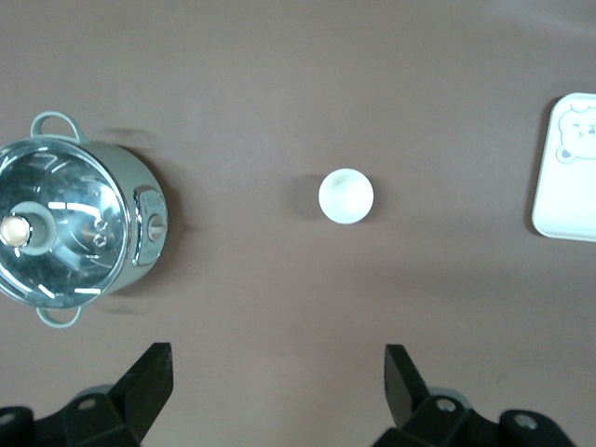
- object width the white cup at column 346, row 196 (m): 0.077
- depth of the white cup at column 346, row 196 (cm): 53.2
